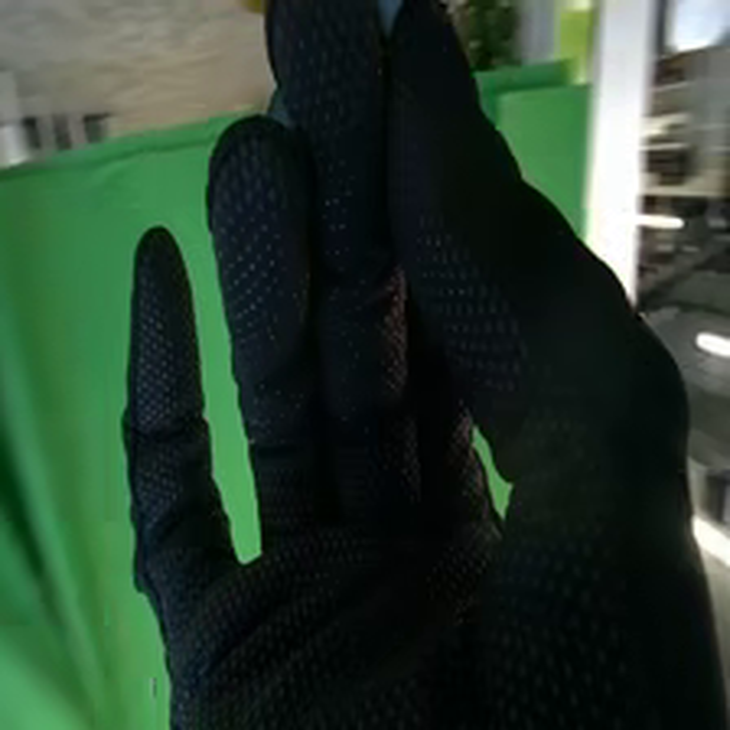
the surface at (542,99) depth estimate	104.1 centimeters
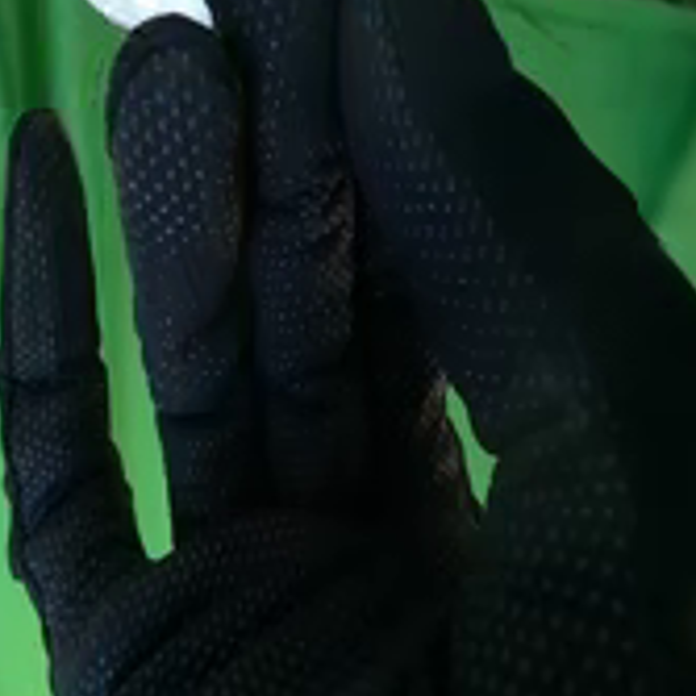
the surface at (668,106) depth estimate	92.3 centimeters
